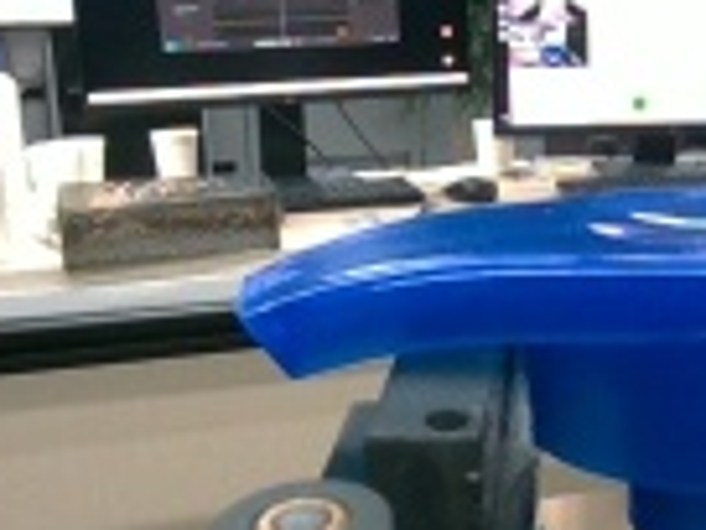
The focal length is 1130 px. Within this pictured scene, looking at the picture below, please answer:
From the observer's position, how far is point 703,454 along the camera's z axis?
81 millimetres

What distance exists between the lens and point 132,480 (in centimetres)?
156.3

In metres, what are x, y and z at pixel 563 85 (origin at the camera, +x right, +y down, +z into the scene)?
(0.336, -0.287, 1.775)

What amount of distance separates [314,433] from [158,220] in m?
0.35

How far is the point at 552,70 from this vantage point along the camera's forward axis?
177.0cm

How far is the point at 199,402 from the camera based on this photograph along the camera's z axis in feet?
5.08

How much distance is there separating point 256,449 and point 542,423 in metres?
1.51

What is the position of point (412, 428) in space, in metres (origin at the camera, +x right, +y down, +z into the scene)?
(0.004, 0.011, 0.079)

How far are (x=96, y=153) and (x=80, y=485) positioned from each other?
20.16 inches

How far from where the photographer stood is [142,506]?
5.166 ft

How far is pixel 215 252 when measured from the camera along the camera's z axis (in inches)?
58.79

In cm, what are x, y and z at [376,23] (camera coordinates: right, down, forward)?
(4.3, -38.4, 182.8)

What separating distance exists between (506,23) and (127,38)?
566 mm

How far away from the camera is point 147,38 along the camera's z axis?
1.79 meters

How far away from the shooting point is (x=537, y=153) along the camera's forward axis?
1.87 m

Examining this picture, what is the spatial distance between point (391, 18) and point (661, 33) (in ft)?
1.42

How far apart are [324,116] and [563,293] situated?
2.05 meters

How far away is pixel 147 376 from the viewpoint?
153.2cm
